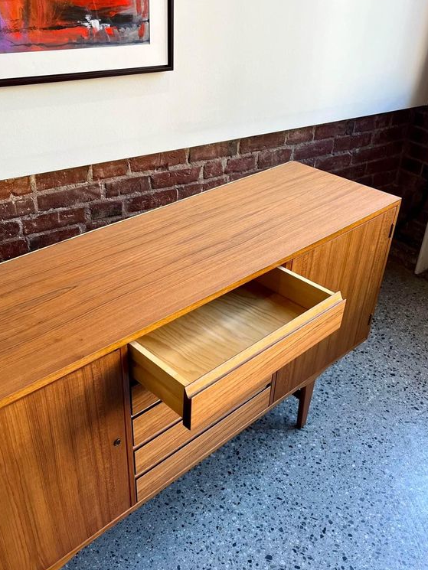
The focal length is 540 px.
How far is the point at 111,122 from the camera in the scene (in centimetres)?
150

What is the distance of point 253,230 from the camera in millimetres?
1437

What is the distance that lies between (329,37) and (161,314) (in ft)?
4.44

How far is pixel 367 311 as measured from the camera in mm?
1810

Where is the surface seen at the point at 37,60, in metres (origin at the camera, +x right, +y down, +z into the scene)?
(-0.42, -0.53, 1.28)

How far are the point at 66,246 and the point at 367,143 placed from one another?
5.17 feet

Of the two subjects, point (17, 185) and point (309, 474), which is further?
point (309, 474)

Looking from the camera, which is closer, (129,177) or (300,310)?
(300,310)

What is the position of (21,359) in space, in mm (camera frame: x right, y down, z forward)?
(-349, 134, 955)

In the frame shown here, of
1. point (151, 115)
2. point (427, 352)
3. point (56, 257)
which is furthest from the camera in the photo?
point (427, 352)

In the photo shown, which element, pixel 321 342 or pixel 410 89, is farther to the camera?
pixel 410 89

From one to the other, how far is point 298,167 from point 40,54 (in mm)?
934

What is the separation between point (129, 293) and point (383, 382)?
1.25 meters

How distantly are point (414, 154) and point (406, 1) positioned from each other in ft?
2.31

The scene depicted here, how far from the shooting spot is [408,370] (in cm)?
209

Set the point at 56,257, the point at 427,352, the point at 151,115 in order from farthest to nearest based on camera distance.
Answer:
the point at 427,352
the point at 151,115
the point at 56,257

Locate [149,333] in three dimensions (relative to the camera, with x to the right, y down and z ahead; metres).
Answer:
(-0.15, 0.11, 1.22)

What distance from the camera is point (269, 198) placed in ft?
5.35

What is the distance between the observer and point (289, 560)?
1.43 m

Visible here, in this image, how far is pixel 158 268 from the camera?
1.26 metres

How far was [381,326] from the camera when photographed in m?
2.33

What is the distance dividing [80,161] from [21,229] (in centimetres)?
25

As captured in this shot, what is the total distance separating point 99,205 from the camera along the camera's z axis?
1.59 m
